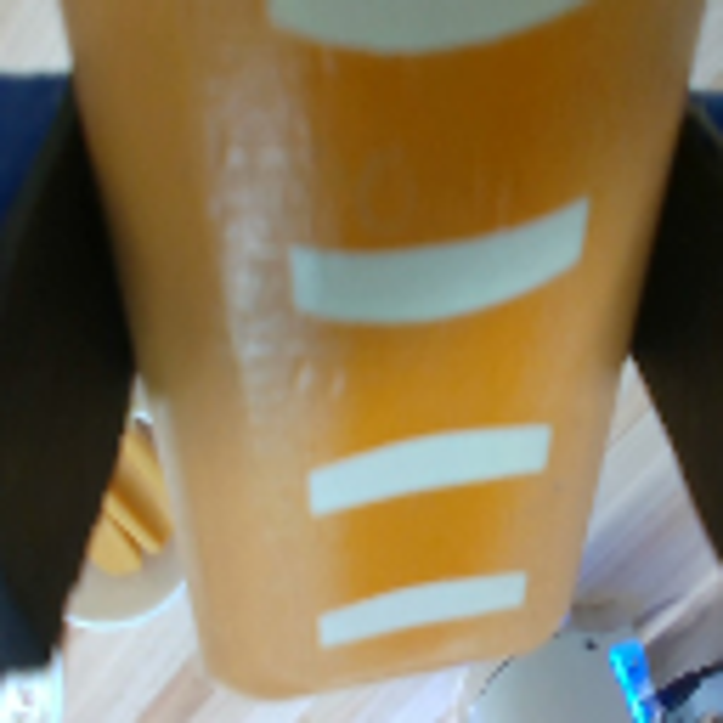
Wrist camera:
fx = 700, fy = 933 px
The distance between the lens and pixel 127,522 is 0.395 meters.
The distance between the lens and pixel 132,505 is 0.392 meters.
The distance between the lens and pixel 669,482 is 0.516 meters.
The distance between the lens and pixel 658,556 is 0.545 meters.
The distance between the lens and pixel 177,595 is 0.472 meters.
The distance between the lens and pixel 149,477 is 0.387 meters.
